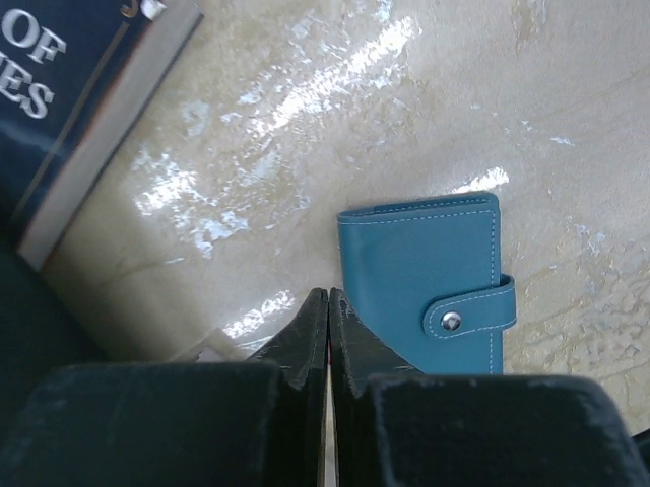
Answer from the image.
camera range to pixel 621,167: 19 cm.
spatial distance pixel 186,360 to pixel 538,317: 19 cm.
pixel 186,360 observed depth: 22 cm.
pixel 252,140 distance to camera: 19 cm.
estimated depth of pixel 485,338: 19 cm.
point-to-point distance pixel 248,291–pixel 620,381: 21 cm.
